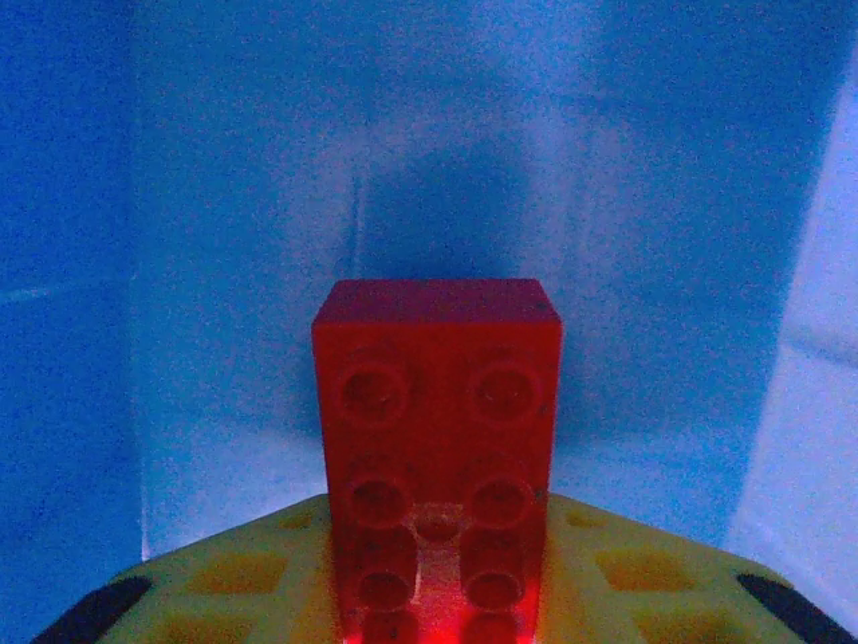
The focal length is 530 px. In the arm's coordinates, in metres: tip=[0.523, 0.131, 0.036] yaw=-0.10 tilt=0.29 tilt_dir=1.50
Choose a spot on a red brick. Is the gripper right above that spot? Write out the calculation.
Red brick: at (435, 401)
Spot straight below the gripper: (438, 522)
Offset right in the picture ~ 0.000 m
Offset up in the picture ~ 0.029 m
Picture right, in the arm's axes = (cos(yaw), sin(yaw)) = (cos(-0.10), sin(-0.10)) = (0.995, -0.100)
Picture up, in the arm's axes = (-sin(yaw), cos(yaw)) = (0.100, 0.995)
Move = offset right * picture right + offset up * picture up = 0.000 * (0.995, -0.100) + 0.029 * (0.100, 0.995) = (0.003, 0.029) m
Target = tip + move = (0.523, 0.131) + (0.003, 0.029) = (0.526, 0.160) m
Length of the move = sqrt(0.003**2 + 0.029**2) = 0.029 m
Lined up (within 0.02 m)? 0.029 >= 0.02, so no
